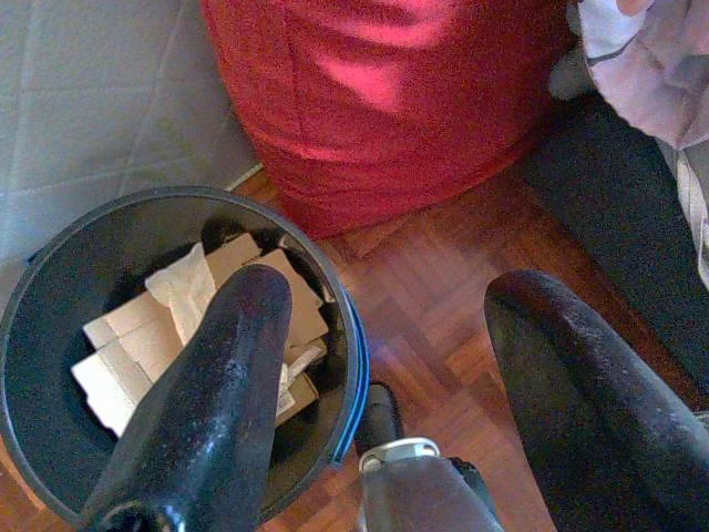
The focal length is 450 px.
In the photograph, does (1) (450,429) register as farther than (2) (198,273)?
Yes

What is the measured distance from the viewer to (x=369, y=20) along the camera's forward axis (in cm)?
24.9

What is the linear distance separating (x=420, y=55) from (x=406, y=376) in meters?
0.46

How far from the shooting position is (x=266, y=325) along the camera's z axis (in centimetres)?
8.1

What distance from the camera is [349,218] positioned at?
0.58 meters

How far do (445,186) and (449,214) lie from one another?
3.71 inches

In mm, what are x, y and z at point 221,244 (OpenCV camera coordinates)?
(-141, -21, 477)

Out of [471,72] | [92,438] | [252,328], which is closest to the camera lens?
[252,328]

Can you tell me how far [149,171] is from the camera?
463mm

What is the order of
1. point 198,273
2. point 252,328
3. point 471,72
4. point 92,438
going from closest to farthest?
point 252,328
point 471,72
point 92,438
point 198,273

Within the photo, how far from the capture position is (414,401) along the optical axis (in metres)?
0.64

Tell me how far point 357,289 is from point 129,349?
30.9 cm

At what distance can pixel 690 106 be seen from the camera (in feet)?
1.13

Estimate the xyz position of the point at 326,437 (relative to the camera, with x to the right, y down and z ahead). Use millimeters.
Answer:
(-23, 141, 366)

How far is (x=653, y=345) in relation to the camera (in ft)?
2.18

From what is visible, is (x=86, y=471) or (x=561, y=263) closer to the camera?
(x=86, y=471)

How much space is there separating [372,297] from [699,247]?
1.275 ft

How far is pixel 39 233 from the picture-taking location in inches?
17.15

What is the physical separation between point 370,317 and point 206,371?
59.0cm

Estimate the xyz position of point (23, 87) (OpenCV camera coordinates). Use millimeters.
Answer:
(-221, -119, 300)

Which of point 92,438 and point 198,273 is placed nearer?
point 92,438

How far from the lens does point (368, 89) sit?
30.7 cm

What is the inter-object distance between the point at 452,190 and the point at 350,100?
0.33m
